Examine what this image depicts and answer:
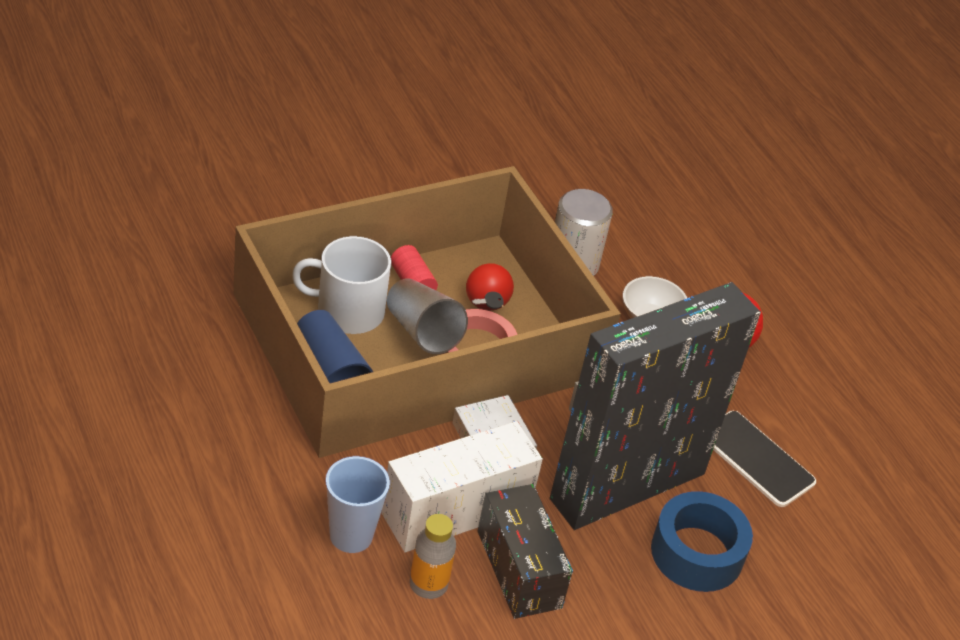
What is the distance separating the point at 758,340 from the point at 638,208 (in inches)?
11.49

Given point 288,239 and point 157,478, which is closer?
point 157,478

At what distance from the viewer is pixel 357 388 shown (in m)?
1.96

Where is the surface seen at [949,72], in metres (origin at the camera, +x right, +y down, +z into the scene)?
(0.785, -0.414, 2.780)

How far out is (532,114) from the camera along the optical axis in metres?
2.55

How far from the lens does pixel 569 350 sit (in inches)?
82.43

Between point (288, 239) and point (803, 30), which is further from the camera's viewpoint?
point (803, 30)

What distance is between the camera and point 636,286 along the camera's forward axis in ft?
7.45

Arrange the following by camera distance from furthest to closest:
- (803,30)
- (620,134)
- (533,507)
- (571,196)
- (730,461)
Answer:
(803,30), (620,134), (571,196), (730,461), (533,507)

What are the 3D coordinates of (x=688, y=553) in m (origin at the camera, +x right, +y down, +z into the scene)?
(0.241, 0.270, 1.923)

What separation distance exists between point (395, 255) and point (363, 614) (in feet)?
1.84

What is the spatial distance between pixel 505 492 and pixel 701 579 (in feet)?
0.82

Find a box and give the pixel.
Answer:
[651, 403]

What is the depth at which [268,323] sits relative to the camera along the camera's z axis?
2.08m

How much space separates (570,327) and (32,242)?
733 millimetres

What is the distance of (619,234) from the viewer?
2.38 metres

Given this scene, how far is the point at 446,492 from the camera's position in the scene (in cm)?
188.5

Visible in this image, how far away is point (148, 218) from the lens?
89.63 inches
